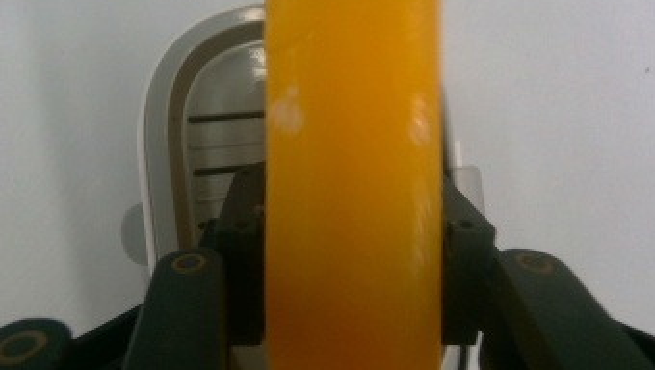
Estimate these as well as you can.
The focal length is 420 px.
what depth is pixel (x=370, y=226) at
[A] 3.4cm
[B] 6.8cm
B
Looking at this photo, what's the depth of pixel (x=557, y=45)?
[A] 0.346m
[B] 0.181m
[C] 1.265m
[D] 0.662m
B
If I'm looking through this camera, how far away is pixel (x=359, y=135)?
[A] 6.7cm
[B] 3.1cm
A
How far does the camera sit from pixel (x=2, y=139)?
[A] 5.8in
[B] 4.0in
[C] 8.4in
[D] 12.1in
A
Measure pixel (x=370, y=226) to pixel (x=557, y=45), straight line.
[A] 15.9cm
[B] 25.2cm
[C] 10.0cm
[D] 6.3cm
A
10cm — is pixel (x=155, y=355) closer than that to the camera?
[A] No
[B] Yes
B
